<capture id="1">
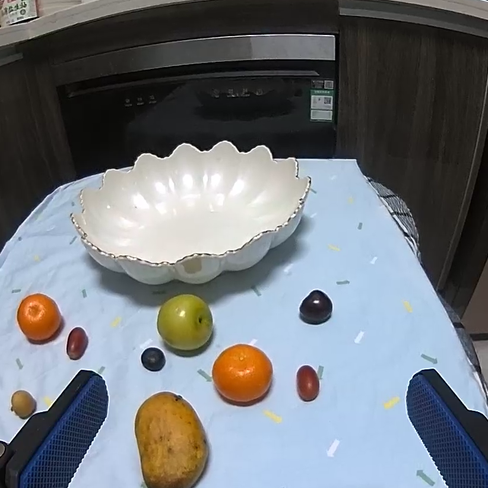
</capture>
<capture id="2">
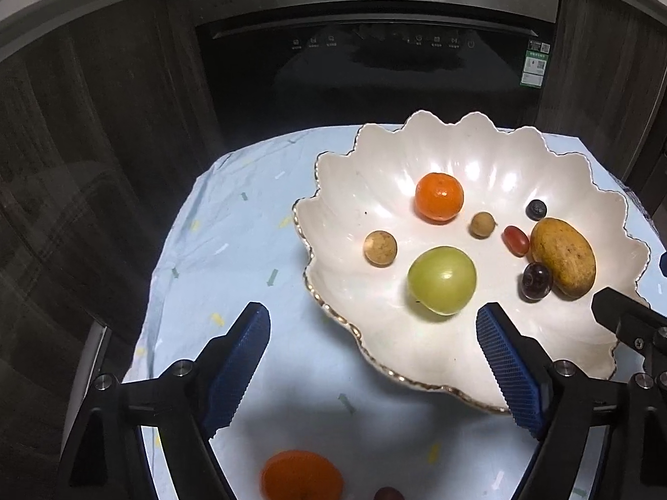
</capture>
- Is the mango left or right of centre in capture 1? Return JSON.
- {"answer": "left"}
